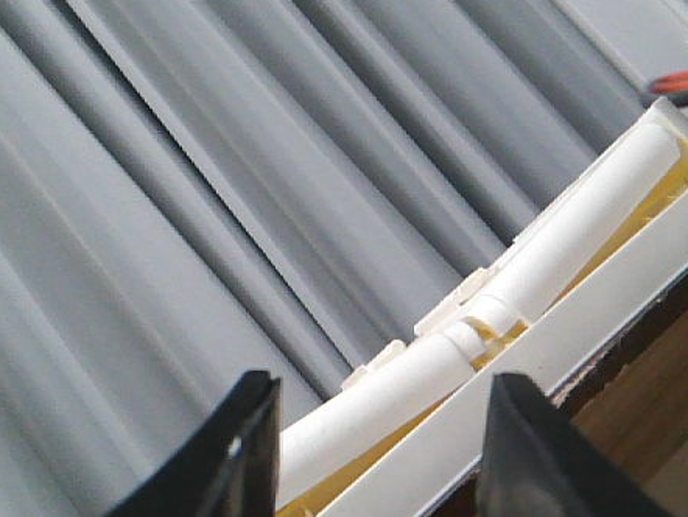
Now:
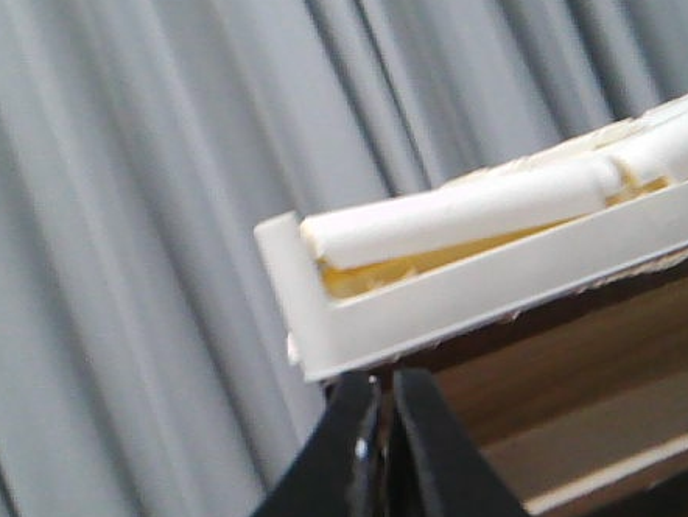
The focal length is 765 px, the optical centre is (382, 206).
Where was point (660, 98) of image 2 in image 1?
[545, 206]
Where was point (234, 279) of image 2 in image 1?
out of view
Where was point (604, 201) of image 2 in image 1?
[472, 366]
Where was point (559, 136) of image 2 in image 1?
[466, 274]
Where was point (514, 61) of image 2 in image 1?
[397, 221]
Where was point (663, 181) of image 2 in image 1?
[522, 324]
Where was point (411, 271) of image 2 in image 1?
out of view
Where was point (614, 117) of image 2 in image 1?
[509, 238]
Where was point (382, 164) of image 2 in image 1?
[305, 363]
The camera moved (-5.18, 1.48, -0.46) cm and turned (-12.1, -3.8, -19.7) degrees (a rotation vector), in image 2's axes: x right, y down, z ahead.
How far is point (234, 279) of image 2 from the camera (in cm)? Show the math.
Same point in image 1: out of view, so can't triangulate
Depth by eye ≈ 84.6 cm
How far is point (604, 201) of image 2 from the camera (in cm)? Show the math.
Same point in image 1: (472, 366)
Lens distortion: small
Corrected for the turn = (472, 366) rotated by (12.1, 3.8, 19.7) degrees = (489, 235)
Disparity in x = 489 - 604 = -115 px
Pixels from centre = 489 - 382 = 107 px
Depth = (focal length × move right - pixels from centre × move ahead) / disparity = (765 × (-5.18) - 107 × (-0.46)) / (-115) = (-3962.7 - (-49.22)) / (-115) = -3913.48 / (-115) = 34.0 cm
